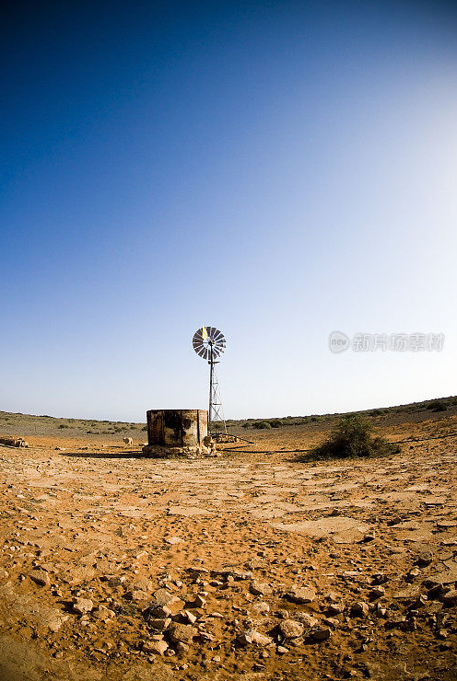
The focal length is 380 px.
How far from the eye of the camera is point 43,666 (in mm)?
2175

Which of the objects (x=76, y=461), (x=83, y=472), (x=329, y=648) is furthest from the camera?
(x=76, y=461)

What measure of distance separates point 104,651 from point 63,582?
0.99 m

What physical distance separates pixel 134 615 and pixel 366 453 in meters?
10.9

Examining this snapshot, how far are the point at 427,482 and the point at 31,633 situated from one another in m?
6.52

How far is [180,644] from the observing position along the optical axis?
8.06 feet

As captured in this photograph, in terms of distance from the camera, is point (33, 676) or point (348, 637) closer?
point (33, 676)

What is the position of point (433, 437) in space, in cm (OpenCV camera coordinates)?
(783, 377, 1457)

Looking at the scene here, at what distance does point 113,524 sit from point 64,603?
194cm

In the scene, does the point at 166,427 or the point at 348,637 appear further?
the point at 166,427

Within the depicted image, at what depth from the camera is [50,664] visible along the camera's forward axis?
2.21 meters

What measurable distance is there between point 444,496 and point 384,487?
1.32 m

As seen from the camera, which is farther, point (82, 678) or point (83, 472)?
point (83, 472)

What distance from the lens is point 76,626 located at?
2.61 metres

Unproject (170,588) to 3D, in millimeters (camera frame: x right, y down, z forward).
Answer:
(-485, 2104, 3205)

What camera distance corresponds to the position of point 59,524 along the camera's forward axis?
456cm

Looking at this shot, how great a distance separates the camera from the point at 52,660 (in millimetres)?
2253

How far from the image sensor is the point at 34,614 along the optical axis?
8.88ft

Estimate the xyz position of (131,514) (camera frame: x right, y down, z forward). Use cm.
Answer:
(-135, 245, 530)

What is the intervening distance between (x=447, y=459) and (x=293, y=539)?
6.36m

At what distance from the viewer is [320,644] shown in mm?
2482

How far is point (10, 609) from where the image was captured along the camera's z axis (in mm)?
2748

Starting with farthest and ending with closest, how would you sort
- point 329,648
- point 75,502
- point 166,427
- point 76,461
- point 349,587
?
point 166,427 > point 76,461 > point 75,502 > point 349,587 > point 329,648
